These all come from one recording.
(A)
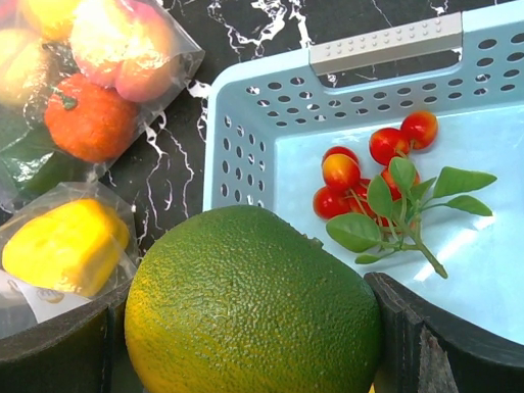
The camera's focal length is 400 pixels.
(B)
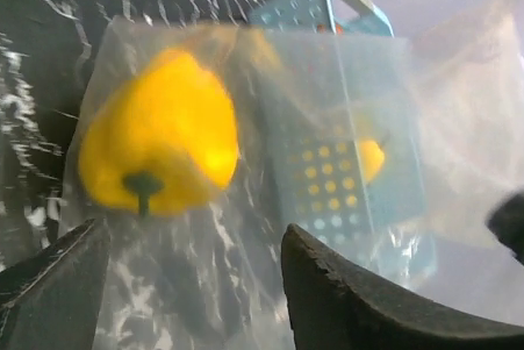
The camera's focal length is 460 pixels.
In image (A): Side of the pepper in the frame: left.
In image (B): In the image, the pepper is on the left.
